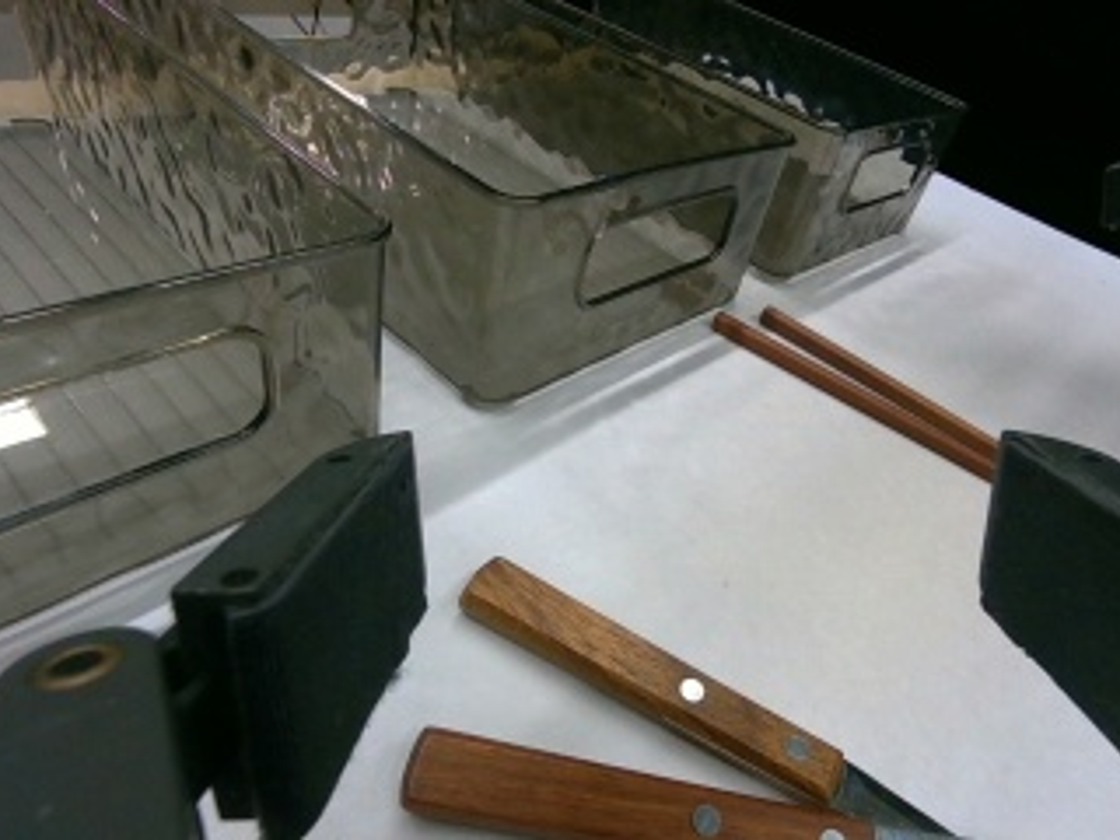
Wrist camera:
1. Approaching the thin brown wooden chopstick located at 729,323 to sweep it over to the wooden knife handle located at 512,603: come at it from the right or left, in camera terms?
Right
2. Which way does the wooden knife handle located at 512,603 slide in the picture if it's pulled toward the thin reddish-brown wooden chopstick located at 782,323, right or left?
Right
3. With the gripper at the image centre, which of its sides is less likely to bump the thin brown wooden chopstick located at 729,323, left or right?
Left
